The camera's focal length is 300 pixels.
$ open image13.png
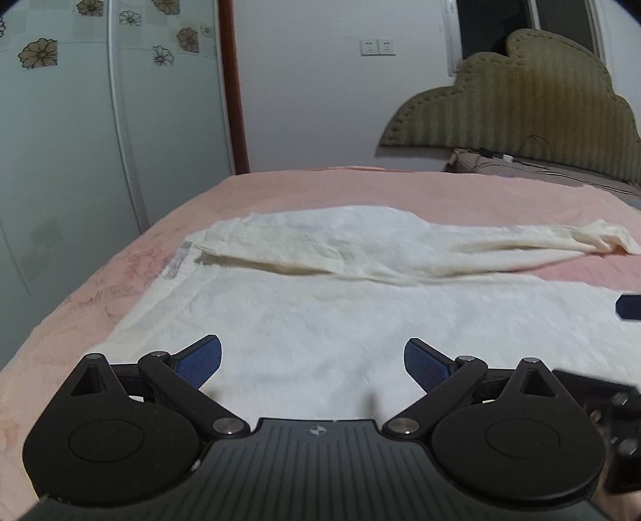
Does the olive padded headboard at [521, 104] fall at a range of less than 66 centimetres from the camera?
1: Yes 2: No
2: No
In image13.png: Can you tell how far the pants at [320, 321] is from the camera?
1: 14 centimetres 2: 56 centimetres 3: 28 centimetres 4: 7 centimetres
3: 28 centimetres
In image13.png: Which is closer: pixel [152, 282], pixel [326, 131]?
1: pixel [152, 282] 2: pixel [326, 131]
1: pixel [152, 282]
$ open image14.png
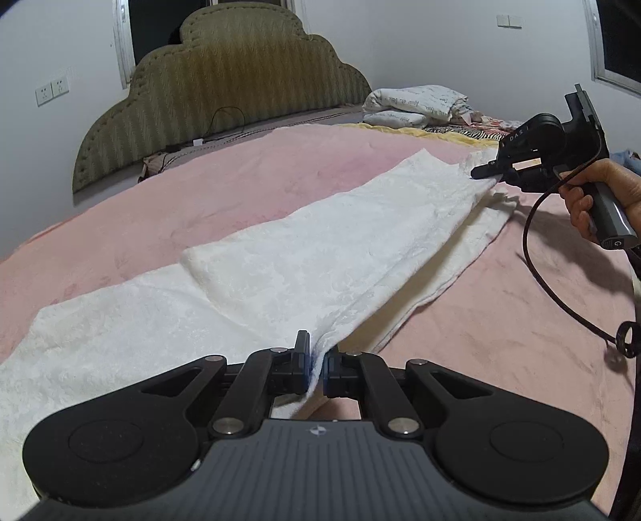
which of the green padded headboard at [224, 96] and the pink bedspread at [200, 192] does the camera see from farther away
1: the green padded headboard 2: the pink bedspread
1: the green padded headboard
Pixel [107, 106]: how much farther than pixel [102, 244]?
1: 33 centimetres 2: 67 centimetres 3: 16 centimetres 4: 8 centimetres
2: 67 centimetres
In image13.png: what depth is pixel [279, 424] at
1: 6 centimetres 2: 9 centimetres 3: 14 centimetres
1: 6 centimetres
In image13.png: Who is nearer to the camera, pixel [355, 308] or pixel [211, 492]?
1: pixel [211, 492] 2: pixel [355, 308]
1: pixel [211, 492]
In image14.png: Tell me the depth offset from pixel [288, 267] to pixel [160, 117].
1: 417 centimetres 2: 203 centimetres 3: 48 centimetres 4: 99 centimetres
4: 99 centimetres
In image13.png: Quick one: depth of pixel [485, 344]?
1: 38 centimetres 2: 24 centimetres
2: 24 centimetres
